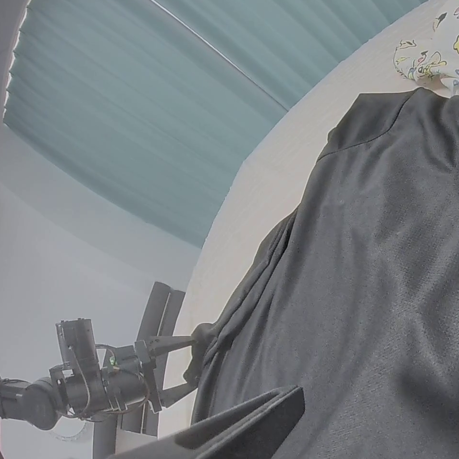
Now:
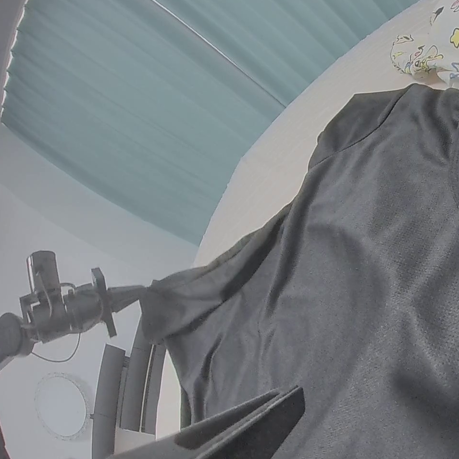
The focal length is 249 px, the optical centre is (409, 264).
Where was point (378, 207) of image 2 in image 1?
[382, 214]
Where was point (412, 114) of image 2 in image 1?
[418, 118]
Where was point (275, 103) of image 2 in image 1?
[277, 106]
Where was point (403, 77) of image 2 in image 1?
[407, 82]
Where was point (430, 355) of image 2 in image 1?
[436, 362]
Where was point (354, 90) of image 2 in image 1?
[360, 90]
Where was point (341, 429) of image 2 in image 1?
[347, 434]
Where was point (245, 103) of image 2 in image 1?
[248, 106]
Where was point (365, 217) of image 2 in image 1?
[371, 221]
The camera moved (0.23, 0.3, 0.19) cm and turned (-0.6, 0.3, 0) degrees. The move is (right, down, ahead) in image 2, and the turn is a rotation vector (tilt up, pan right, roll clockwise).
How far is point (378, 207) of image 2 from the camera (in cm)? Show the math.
Match in image 1: (382, 214)
Lens distortion: small
Without the rotation = (382, 214) rotated by (0.6, -0.3, 0) degrees = (381, 211)
Disparity in y = 211 - 207 = 4 px, too small to triangulate
Depth ≈ 20.0 cm
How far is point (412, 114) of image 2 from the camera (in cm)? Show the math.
Match in image 1: (418, 118)
Lens distortion: too large to triangulate
Depth ≈ 23.0 cm
